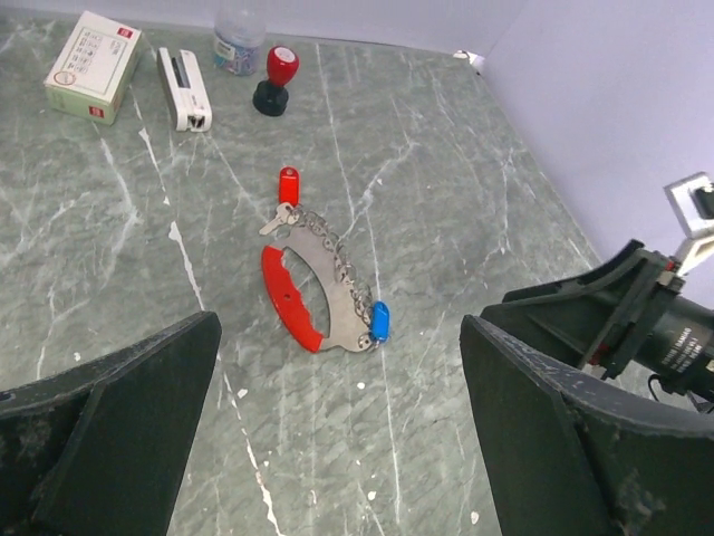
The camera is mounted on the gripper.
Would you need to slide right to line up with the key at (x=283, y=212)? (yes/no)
No
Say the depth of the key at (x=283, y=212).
Roughly 474 millimetres
